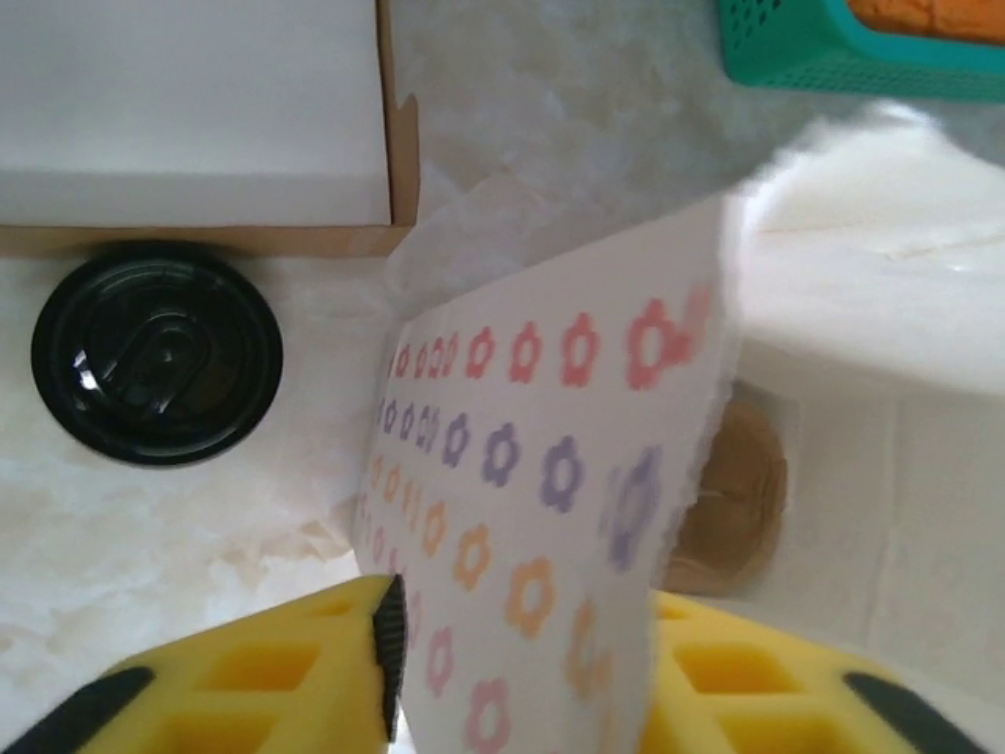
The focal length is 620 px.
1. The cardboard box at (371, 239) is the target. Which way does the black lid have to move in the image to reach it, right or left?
Right
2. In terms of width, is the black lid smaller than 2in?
No
